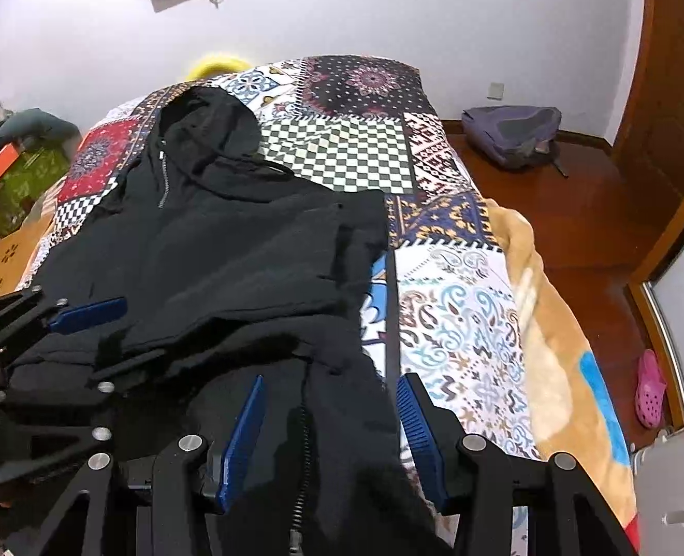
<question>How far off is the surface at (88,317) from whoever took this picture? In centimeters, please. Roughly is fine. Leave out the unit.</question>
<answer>16</answer>
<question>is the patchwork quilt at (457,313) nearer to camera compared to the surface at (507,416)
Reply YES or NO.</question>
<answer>NO.</answer>
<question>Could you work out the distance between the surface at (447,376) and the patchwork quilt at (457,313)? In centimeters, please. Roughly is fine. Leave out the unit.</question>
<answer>5</answer>
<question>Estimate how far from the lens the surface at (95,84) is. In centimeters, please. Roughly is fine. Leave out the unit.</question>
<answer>96</answer>
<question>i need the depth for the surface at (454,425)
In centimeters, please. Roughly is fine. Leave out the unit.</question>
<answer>8</answer>
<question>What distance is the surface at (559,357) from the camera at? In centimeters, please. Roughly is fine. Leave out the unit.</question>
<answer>20</answer>
